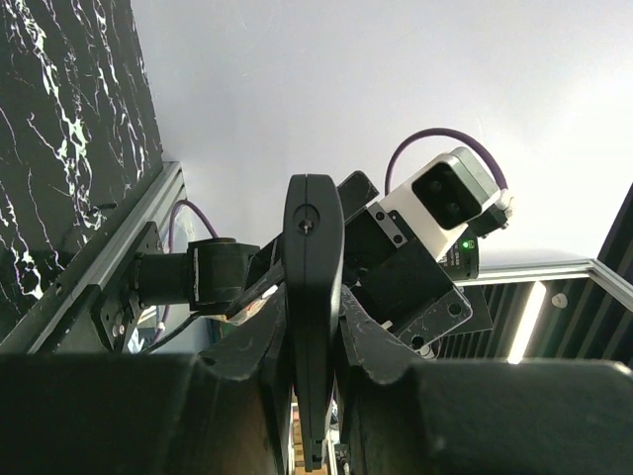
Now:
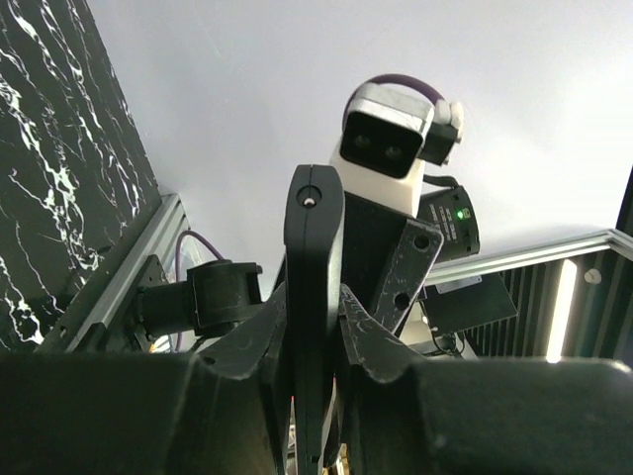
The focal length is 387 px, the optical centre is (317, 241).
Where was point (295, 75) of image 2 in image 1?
[318, 61]
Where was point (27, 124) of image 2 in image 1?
[49, 67]
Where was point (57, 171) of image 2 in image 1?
[73, 122]
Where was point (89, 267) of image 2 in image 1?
[92, 226]
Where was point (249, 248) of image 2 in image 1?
[243, 228]
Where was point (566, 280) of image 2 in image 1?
[533, 301]
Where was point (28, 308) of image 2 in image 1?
[31, 260]
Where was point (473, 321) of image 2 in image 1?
hidden
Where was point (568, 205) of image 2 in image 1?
[557, 230]
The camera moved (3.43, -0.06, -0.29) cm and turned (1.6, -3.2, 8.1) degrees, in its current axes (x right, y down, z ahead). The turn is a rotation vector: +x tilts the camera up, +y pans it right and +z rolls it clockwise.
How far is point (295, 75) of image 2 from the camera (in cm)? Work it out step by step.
Match in image 1: (318, 61)
Lens distortion: small
Without the rotation = (318, 61) rotated by (-1.6, 3.2, -8.1) degrees = (315, 74)
Shift in x = 315 - 295 = 20 px
Pixels from centre = 315 - 317 = -2 px
Depth = (focal length * move right - pixels from centre * move ahead) / shift = (387 * 3.43 - (-2) * (-0.29)) / 20 = (1327.41 - 0.58) / 20 = 1326.83 / 20 = 66.3 cm
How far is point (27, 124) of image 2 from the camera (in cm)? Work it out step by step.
Match in image 1: (49, 67)
Lens distortion: small
Without the rotation = (49, 67) rotated by (-1.6, 3.2, -8.1) degrees = (63, 122)
Shift in x = 63 - 27 = 36 px
Pixels from centre = 63 - 317 = -254 px
Depth = (focal length * move right - pixels from centre * move ahead) / shift = (387 * 3.43 - (-254) * (-0.29)) / 36 = (1327.41 - 73.66) / 36 = 1253.75 / 36 = 34.8 cm
